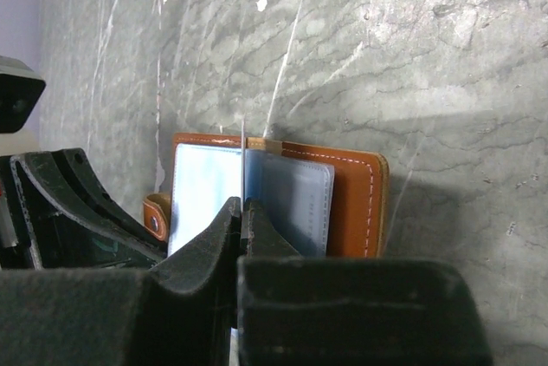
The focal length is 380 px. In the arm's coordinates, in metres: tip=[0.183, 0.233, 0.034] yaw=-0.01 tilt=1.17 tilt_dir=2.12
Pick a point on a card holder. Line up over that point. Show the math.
Card holder: at (357, 238)
Spot straight below the gripper: (295, 206)
Error right in the image ≈ 0.043 m
Error up in the image ≈ -0.007 m
Image right, in the arm's axes = (cos(yaw), sin(yaw)) = (cos(-0.01), sin(-0.01)) = (1.000, -0.010)
Image up, in the arm's axes = (-sin(yaw), cos(yaw)) = (0.010, 1.000)
Move = error right × image right + error up × image up = 0.043 × (1.000, -0.010) + (-0.007) × (0.010, 1.000) = (0.043, -0.007) m
Goal = tip + move = (0.183, 0.233) + (0.043, -0.007) = (0.226, 0.226) m
Distance to move = √(0.043² + (-0.007)²) = 0.044 m
Lined up to begin with (within 0.02 m)? 0.044 ≥ 0.02, so no
